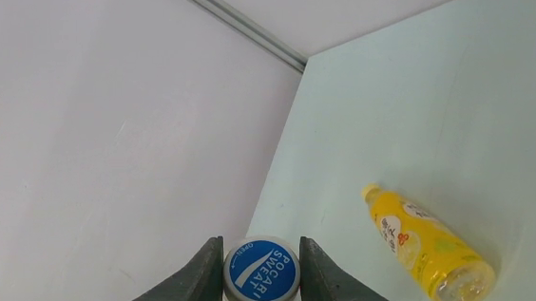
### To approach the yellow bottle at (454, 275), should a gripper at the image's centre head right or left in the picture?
Right

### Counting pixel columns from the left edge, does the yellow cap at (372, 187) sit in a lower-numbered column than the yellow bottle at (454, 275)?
Yes

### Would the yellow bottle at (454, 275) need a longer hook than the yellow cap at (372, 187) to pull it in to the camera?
No

